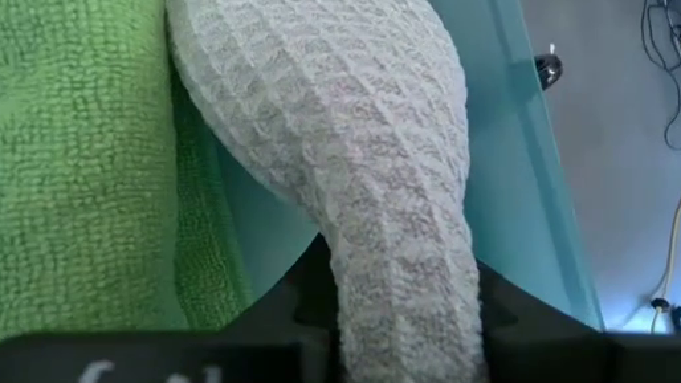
Input: i need the depth for the green towel at column 23, row 133
Roughly is fine.
Output: 8 cm.
Input: Please tell me whether point column 102, row 180 or point column 590, row 115 is farther from the camera.
Output: Point column 590, row 115.
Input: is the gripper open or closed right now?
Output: closed on the pale cloth
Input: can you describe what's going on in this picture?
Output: a gripper is reaching into a light blue-green bin and has hold of a pale waffle-textured cloth. a fuzzy green towel sits in the bin on the left. outside the bin on the right there's a grey surface with some cables on it.
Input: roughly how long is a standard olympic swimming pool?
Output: 50 metres
